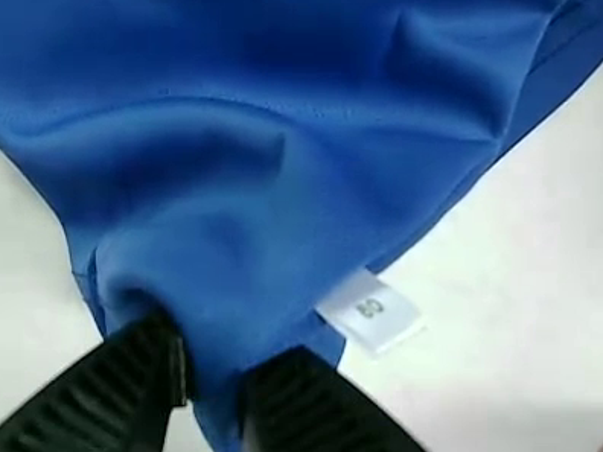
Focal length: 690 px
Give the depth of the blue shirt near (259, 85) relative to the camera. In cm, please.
17.1 cm
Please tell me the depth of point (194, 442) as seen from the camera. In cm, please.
22.3 cm
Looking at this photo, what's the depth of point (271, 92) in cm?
17.0 cm
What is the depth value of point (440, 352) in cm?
21.2 cm
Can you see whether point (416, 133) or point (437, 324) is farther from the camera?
point (437, 324)
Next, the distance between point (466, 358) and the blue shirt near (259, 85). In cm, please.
10.5 cm
